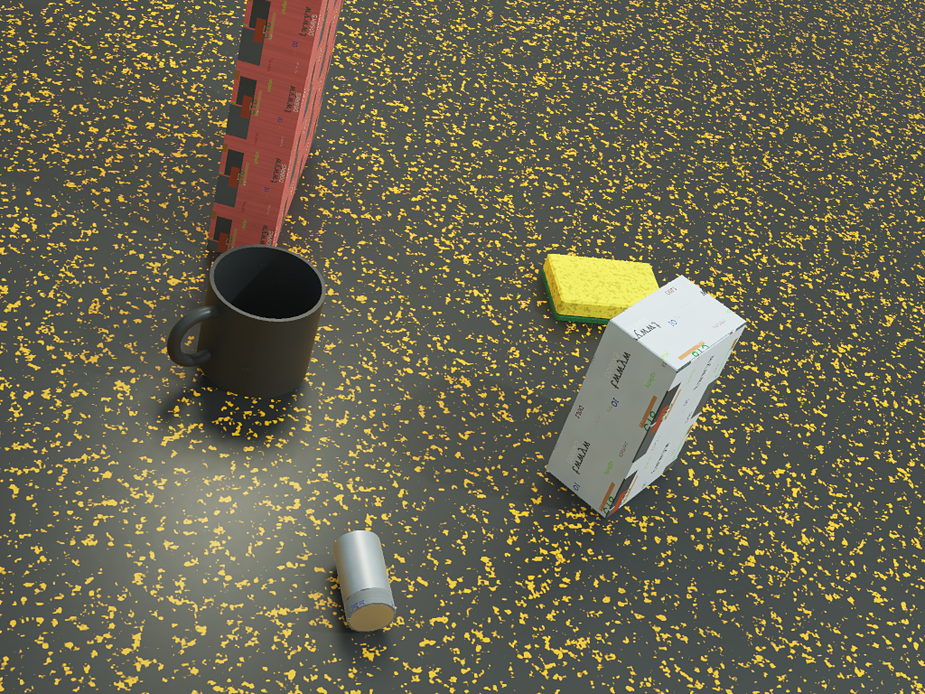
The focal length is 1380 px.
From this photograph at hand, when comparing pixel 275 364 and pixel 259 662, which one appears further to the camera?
pixel 275 364

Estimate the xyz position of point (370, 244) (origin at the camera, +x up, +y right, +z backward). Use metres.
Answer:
(0.091, -0.082, -1.228)

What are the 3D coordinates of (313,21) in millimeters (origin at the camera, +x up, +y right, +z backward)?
(240, -110, -1016)

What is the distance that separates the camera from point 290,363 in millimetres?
1042

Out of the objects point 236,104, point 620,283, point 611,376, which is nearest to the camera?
point 611,376

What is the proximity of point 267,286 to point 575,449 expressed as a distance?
274 millimetres

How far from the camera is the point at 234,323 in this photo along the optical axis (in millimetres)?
1008

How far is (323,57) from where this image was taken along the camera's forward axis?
116.9 cm

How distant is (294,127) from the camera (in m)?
1.08

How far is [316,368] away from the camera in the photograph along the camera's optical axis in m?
1.09

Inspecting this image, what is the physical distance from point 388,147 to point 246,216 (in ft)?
0.82

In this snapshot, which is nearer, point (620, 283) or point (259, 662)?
point (259, 662)

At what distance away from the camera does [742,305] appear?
1301mm

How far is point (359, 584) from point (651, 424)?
9.42 inches

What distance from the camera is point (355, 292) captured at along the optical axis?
1174 millimetres

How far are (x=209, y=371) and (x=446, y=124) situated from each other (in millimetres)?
465

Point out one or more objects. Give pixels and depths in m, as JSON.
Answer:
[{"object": "box", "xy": [643, 393], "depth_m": 0.977}, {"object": "sponge", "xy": [594, 286], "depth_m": 1.224}]

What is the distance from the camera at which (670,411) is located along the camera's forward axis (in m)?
1.00
